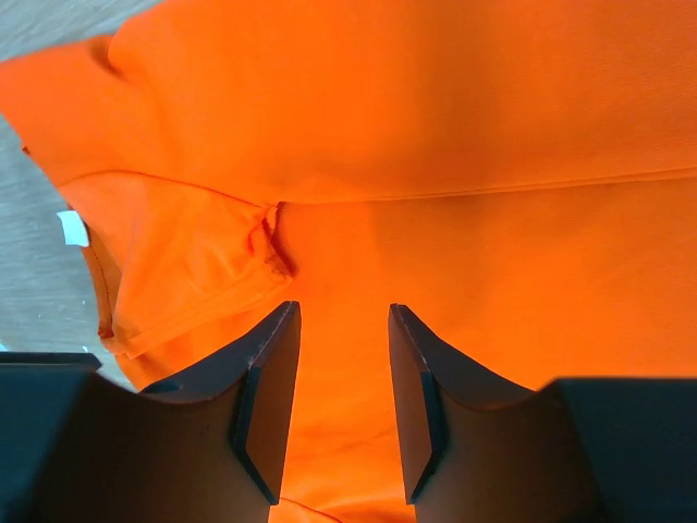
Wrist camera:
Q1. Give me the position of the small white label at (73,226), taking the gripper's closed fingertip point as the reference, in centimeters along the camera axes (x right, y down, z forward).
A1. (-19.5, -4.3, 15.2)

